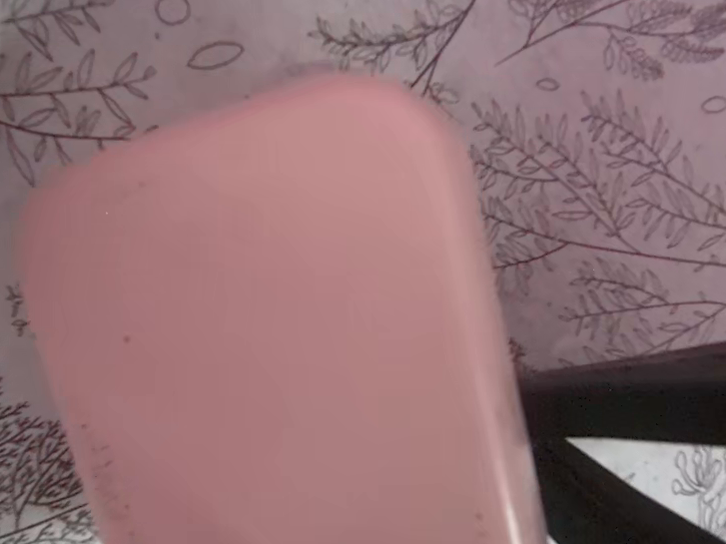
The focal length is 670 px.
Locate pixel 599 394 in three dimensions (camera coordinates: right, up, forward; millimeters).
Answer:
(45, -22, 131)

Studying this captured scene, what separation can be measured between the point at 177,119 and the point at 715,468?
0.514 feet

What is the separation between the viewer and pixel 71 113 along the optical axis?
124mm

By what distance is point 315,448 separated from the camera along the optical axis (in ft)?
0.269

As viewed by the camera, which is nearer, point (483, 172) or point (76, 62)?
point (76, 62)

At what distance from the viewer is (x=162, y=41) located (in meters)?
0.128

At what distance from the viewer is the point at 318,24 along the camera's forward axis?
0.138 m

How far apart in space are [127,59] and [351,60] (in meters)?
0.045

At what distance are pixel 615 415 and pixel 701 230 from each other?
66 mm

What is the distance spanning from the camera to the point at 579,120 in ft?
0.521

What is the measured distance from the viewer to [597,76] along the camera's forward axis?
0.159 metres

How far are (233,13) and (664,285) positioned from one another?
0.118 m

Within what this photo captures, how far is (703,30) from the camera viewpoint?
0.168 m

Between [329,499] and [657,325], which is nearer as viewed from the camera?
[329,499]

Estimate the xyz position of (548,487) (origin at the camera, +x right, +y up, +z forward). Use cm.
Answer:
(3.7, -4.1, 13.7)

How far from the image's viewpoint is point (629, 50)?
162mm

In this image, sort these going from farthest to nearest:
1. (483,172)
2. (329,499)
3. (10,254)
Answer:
(483,172)
(10,254)
(329,499)

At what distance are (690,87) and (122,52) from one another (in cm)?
13.2

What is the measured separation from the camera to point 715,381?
0.113 metres

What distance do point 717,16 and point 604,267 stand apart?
6.4 cm

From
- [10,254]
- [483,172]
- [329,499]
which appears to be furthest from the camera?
[483,172]

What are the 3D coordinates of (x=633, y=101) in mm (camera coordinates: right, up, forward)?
(63, 38, 163)

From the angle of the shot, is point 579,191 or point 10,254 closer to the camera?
point 10,254
